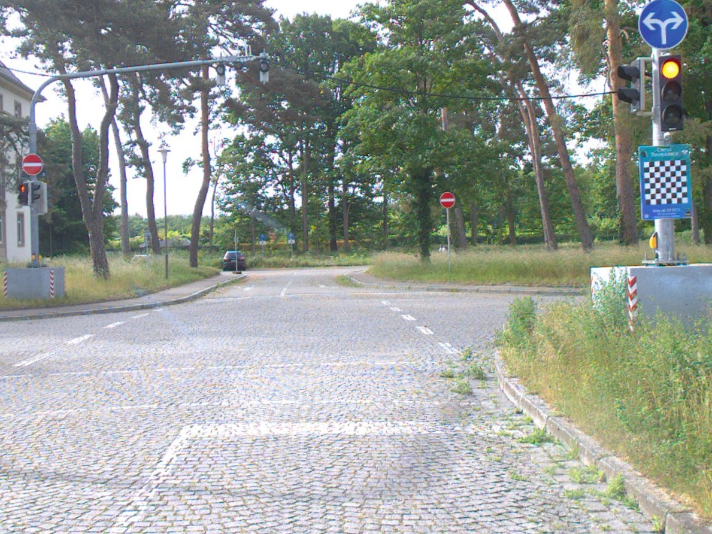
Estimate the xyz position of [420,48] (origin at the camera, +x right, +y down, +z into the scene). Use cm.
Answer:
(279, -906, 4199)

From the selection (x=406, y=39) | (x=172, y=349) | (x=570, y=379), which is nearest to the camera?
(x=570, y=379)

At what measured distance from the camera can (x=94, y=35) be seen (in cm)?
3166

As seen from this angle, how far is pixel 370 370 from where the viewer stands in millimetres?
11876

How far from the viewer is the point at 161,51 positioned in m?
33.5

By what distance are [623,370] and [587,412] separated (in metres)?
0.56

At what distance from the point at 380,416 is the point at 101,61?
23539 millimetres

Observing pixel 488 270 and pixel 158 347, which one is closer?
pixel 158 347

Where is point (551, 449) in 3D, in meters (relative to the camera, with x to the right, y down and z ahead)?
(1.51, 1.34, 7.52)

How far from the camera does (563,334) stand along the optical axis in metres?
10.1

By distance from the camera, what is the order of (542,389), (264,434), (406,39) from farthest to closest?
(406,39) > (542,389) > (264,434)

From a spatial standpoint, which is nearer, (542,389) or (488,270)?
(542,389)

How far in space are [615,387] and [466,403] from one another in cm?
202

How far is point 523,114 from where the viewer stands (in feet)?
231

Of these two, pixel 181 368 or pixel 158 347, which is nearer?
pixel 181 368

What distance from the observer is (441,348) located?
14.2 metres

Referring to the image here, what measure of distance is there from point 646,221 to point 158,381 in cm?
3587

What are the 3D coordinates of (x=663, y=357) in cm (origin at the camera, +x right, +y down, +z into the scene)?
(249, 69, 789)

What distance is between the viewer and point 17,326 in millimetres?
21442

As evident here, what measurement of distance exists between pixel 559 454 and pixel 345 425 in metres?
1.90

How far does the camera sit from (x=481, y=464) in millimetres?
6805

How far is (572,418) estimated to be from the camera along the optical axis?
804 centimetres

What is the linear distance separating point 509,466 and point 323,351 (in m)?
7.30
